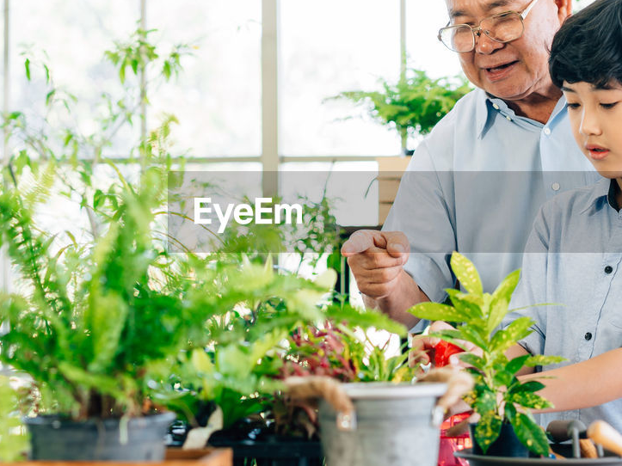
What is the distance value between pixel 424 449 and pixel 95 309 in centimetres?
35

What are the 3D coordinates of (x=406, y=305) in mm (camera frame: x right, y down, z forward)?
(207, 158, 2150)

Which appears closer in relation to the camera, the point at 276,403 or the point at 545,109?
the point at 276,403

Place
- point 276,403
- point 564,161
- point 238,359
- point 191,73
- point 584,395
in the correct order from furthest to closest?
point 191,73
point 564,161
point 584,395
point 276,403
point 238,359

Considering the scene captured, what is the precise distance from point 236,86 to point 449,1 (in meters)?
1.58

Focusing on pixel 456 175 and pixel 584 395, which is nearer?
pixel 584 395

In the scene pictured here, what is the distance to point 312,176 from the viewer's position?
11.8ft

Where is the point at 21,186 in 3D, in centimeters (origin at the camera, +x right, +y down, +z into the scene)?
(-30, -5, 105)

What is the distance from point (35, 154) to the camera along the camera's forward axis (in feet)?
11.4

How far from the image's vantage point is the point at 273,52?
3612 millimetres

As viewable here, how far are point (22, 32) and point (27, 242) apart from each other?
287 cm

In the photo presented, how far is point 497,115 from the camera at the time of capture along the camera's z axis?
2362 millimetres

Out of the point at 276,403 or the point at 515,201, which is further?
the point at 515,201

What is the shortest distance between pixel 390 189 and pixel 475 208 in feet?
2.71

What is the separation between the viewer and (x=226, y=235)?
2.83m

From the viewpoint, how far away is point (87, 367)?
0.92 meters

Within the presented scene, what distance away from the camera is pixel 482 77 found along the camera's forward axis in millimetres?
2206

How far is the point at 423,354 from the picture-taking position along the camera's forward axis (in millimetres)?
1228

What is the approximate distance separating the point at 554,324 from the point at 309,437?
763 millimetres

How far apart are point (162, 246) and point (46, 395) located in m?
1.34

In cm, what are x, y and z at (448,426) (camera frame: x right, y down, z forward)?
(19, 27, 138)

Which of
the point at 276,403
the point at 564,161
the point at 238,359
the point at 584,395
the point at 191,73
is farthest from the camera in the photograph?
the point at 191,73

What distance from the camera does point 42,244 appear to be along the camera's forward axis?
1.02 metres
